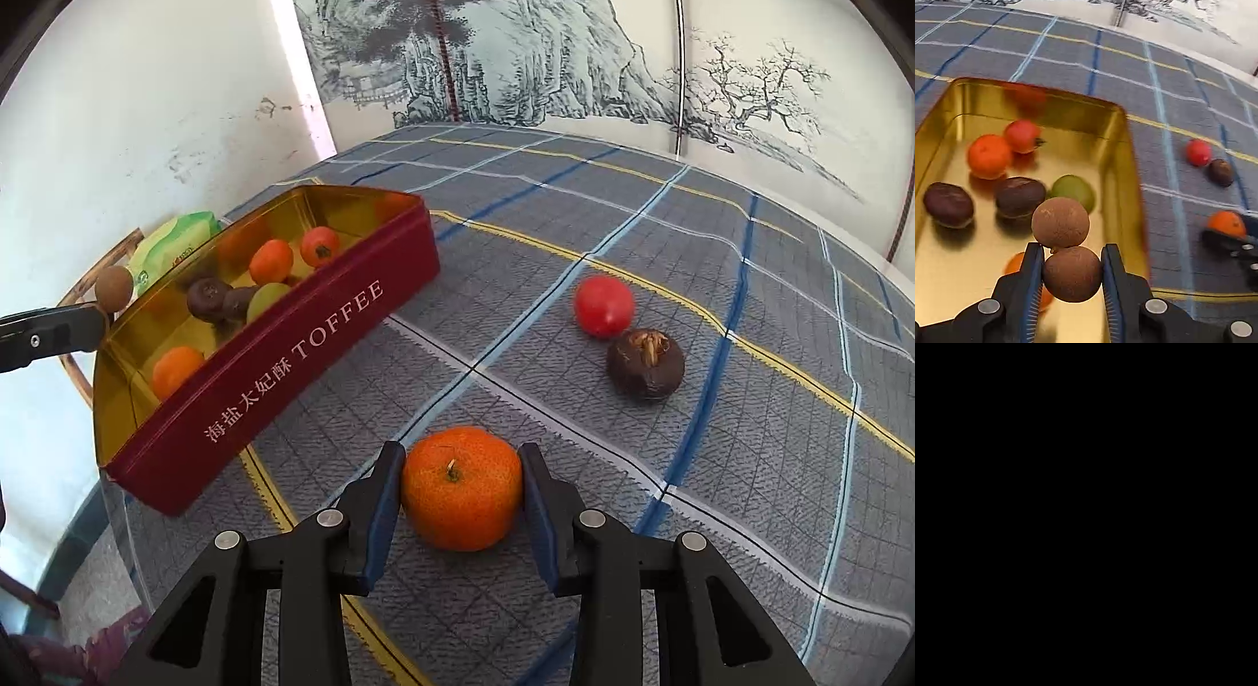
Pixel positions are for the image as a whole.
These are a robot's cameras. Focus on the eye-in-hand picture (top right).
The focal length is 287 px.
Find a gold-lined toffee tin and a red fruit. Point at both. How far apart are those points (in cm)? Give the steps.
Gold-lined toffee tin: at (1000, 94), depth ≈ 27.3 cm
Red fruit: at (1023, 137), depth ≈ 25.5 cm
Difference across the image ≈ 5.5 cm
Depth difference = 27.3 − 25.5 = 1.8 cm
Total distance = √(difference across the image² + depth difference²) = √(5.5² + 1.8²) = 5.8 cm
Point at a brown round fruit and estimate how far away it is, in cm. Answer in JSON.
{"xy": [1072, 277], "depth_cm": 10.9}
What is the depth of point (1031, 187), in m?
0.213
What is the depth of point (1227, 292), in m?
0.218
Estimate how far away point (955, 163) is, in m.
0.249
